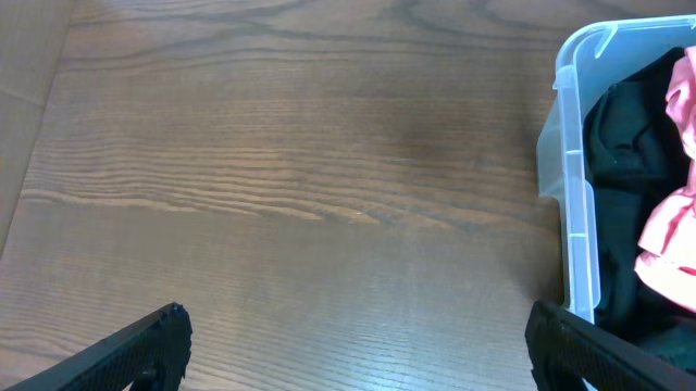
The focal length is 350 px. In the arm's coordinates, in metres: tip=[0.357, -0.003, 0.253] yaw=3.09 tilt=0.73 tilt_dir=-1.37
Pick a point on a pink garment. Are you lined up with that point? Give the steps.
Pink garment: pixel (666, 264)
Going straight down, the gripper lands at: (405, 295)
Error right in the picture ≈ 0.176 m
Error up in the picture ≈ 0.024 m
Picture right, in the arm's axes = (cos(yaw), sin(yaw)) = (cos(3.09), sin(3.09)) = (-0.999, 0.052)
Picture up, in the arm's axes = (-sin(yaw), cos(yaw)) = (-0.052, -0.999)
Move = error right × picture right + error up × picture up = 0.176 × (-0.999, 0.052) + 0.024 × (-0.052, -0.999) = (-0.177, -0.015) m
Target = tip + move = (0.357, -0.003) + (-0.177, -0.015) = (0.180, -0.018) m
Length of the move = √((-0.177)² + (-0.015)²) = 0.178 m
Lined up (within 0.02 m)? 0.178 ≥ 0.02, so no
